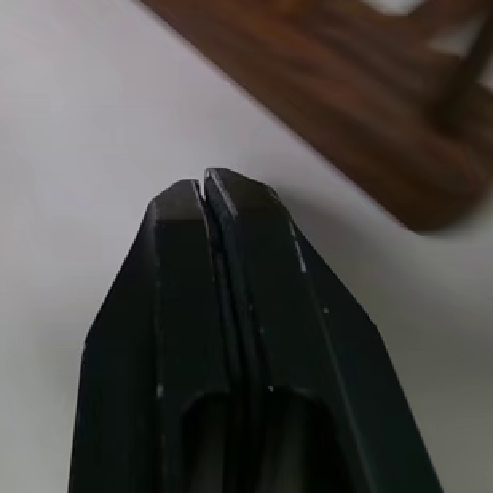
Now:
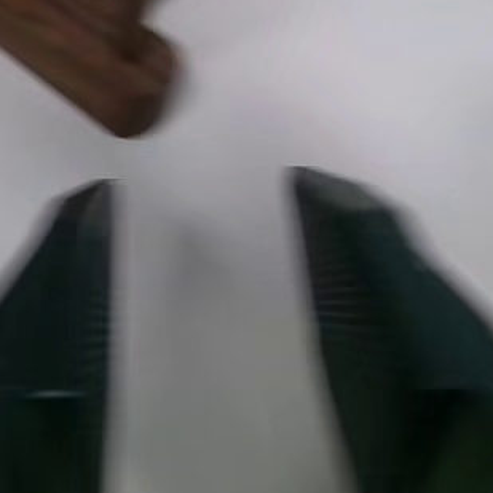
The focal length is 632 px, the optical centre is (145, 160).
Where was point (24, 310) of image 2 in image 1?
on the gripper
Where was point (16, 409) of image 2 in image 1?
on the gripper
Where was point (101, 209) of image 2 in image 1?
on the gripper
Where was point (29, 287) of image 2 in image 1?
on the gripper
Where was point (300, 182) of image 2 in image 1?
on the gripper
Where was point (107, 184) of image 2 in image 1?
on the gripper
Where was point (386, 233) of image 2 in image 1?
on the gripper
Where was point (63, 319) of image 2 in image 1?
on the gripper
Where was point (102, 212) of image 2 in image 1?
on the gripper
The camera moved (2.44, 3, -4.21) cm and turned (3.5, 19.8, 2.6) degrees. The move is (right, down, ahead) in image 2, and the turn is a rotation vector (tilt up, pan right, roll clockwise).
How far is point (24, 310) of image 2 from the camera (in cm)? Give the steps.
In image 1: it moves with the camera, so can't triangulate
Estimated depth ≈ 6.9 cm
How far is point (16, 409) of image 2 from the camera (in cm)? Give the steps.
In image 1: it moves with the camera, so can't triangulate
Estimated depth ≈ 6.0 cm
